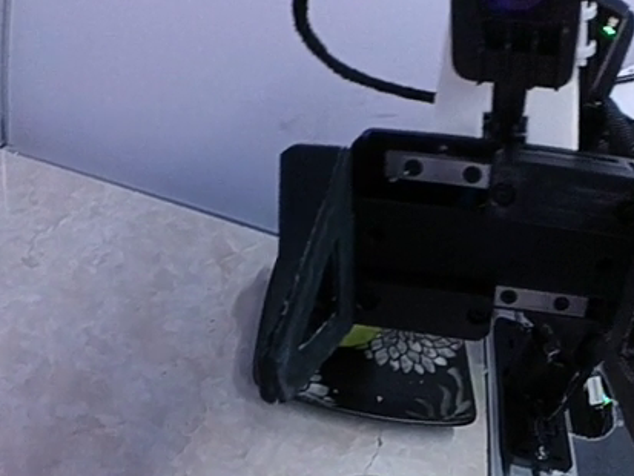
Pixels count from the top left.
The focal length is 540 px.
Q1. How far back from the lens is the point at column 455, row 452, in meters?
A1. 0.420 m.

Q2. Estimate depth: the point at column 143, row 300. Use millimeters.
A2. 490 mm.

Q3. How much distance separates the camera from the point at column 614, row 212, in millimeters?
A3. 147 mm.

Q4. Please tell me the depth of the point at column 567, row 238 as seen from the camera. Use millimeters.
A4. 156 mm.

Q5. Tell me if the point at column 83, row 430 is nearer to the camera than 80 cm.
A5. Yep.

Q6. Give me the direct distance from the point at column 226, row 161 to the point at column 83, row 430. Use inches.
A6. 16.3 in.

